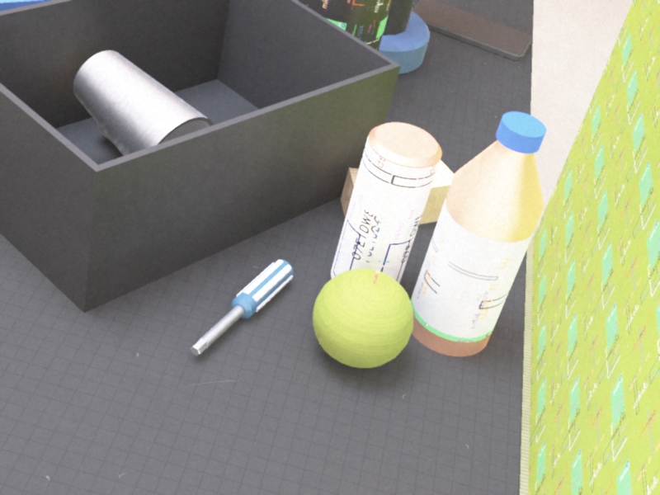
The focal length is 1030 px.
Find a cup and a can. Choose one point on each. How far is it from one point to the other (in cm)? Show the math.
Cup: at (133, 104), depth ~ 74.6 cm
Can: at (388, 200), depth ~ 72.0 cm
Gap in the image plane ~ 19.6 cm
Depth gap = 74.6 - 72.0 = 2.6 cm
Straight-line distance = sqrt(gap in the image plane**2 + depth gap**2) = sqrt(19.6**2 + 2.6**2) = 19.8 cm
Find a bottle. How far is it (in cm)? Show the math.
Pixel: (480, 241)
Edges: (440, 216), (526, 250)
Apparent size = sqrt((526 - 440)**2 + (250 - 216)**2) = 92 px
Real size ~ 6.3 cm
Depth = focal length * real size / apparent size = 1030 * 6.3 / 92 = 70.5 cm
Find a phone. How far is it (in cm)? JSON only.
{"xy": [473, 30], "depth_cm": 119.1}
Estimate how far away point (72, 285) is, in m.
0.711
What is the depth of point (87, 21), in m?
0.831
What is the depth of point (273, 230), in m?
0.830
